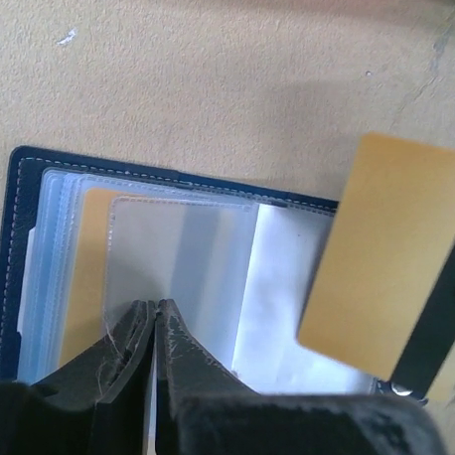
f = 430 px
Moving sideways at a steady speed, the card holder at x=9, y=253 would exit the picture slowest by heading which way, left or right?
Right
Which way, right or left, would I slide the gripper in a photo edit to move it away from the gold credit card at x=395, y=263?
Left
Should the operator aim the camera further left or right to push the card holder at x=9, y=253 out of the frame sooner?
Right
